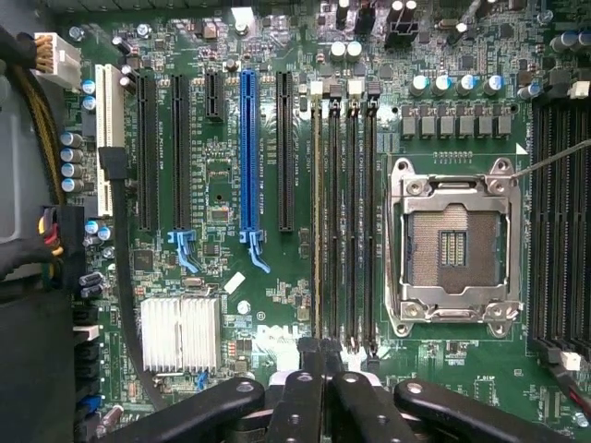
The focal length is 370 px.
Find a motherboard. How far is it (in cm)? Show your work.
Location: (327, 149)
Opposite edges: (89, 220), (531, 219)
Span in pixels = sqrt((531 - 89)**2 + (220 - 219)**2) = 442 px
Actual span ~ 25.9 cm
Depth = focal length * actual span / span in pixels = 370 * 25.9 / 442 = 21.7 cm
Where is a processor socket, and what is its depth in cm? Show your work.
Location: (452, 245)
Opposite edges: (453, 175), (453, 321)
Span in pixels = 321 - 175 = 146 px
Actual span ~ 8.3 cm
Depth = focal length * actual span / span in pixels = 370 * 8.3 / 146 = 21.0 cm
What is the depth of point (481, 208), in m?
0.201
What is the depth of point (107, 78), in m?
0.203
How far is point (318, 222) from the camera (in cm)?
21.1
